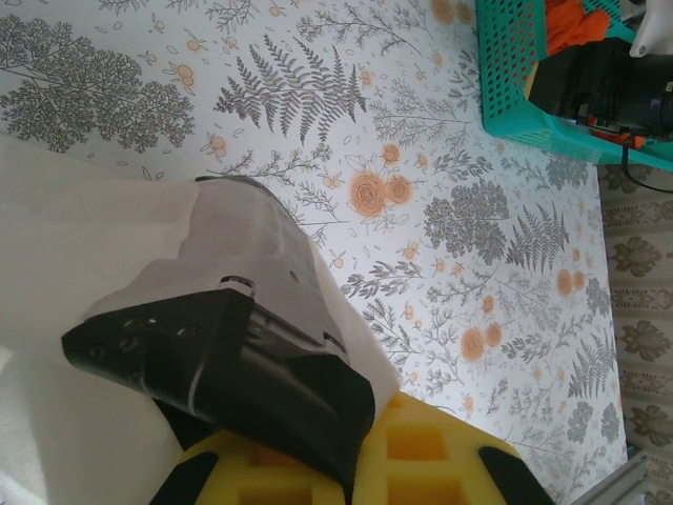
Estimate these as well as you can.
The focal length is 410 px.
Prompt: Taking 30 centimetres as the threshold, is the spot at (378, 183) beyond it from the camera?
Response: yep

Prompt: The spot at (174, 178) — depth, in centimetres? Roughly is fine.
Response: 31

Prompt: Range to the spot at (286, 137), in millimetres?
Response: 367

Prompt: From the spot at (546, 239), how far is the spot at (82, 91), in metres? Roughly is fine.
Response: 0.56

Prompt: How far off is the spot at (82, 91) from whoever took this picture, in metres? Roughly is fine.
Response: 0.28

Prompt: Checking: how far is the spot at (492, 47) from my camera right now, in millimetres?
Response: 491

